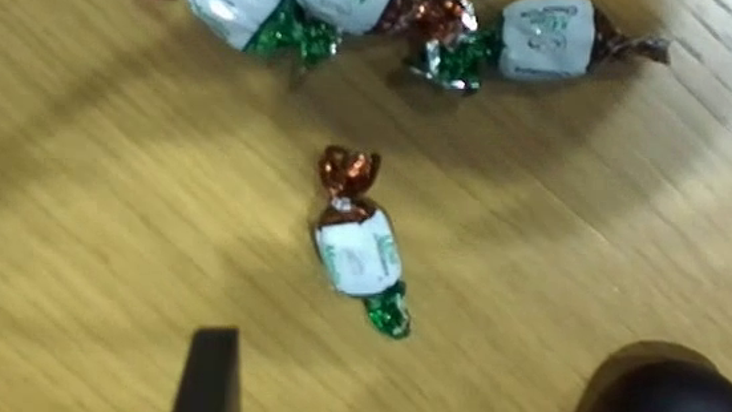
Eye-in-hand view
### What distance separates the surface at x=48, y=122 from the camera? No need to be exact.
Approximately 26 cm

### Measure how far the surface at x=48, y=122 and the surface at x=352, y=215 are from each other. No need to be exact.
Approximately 8 cm

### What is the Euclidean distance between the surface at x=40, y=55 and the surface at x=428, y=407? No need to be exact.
Approximately 15 cm

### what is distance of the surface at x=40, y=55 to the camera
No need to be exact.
Approximately 25 cm

